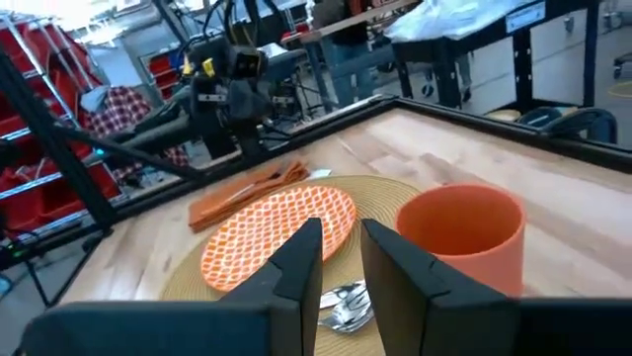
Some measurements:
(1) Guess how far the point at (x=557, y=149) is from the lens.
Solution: Judging by eye, the point at (x=557, y=149) is 40.8 cm from the camera.
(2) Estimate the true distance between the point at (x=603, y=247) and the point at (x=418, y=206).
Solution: The point at (x=418, y=206) lies at a distance from the point at (x=603, y=247) of about 17.8 cm.
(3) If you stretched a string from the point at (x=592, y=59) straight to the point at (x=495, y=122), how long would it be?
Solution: In the real scene, the point at (x=592, y=59) and the point at (x=495, y=122) are separated by 120.0 cm, point to point.
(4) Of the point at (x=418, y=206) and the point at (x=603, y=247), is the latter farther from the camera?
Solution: Yes
